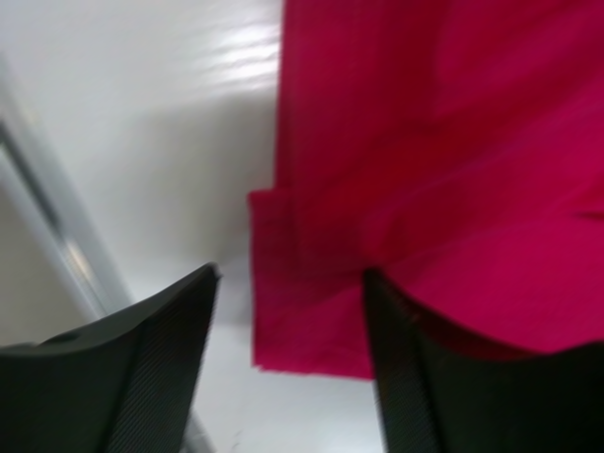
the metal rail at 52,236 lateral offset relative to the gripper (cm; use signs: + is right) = -11.2
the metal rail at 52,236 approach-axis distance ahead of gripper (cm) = 2.5
